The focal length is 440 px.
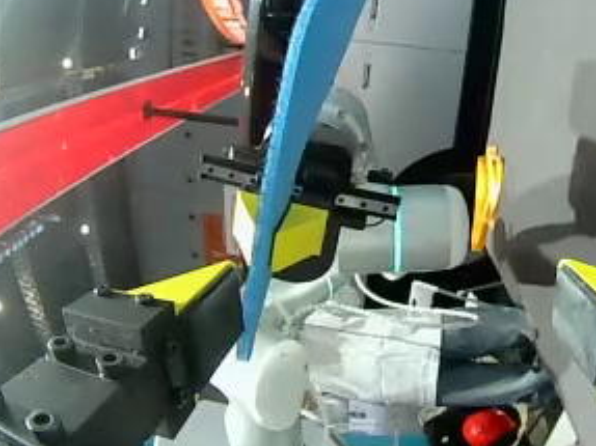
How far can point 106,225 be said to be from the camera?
6.117 m

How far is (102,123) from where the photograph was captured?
5229 millimetres

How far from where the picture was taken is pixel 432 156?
104.12 inches

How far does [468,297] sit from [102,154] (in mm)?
4763

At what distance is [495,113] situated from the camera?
930 mm

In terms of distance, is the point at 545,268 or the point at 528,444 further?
the point at 528,444

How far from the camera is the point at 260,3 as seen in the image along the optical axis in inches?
96.58

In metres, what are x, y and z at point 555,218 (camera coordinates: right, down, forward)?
(0.389, 0.009, 0.597)

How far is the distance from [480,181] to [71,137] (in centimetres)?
517.7

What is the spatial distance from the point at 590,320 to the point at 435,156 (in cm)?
271.7

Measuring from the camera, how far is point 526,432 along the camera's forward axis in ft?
5.188

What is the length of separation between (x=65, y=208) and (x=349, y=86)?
4546 millimetres

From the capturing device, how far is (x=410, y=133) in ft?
8.541

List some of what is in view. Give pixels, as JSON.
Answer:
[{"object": "insole", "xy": [316, 71]}]

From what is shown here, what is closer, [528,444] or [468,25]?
[528,444]

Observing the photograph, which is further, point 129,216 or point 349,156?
point 129,216

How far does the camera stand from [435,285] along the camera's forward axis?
2529 millimetres

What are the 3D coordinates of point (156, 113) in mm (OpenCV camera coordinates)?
(-1970, -1384, 5703)
